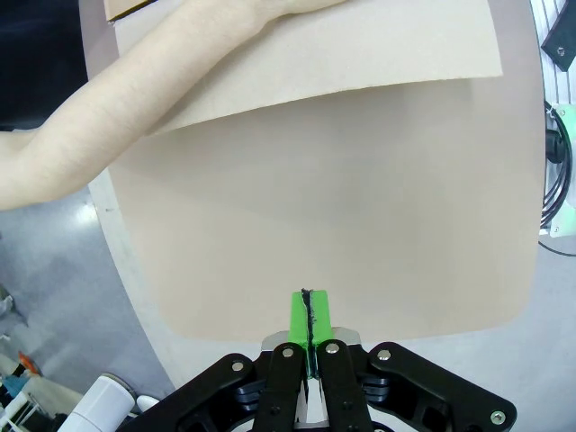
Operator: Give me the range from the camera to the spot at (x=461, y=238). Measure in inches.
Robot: 14.5 in
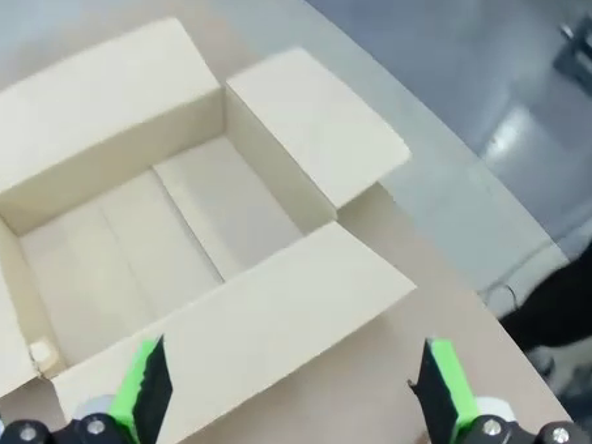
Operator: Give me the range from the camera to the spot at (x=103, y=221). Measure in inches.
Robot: 23.5 in
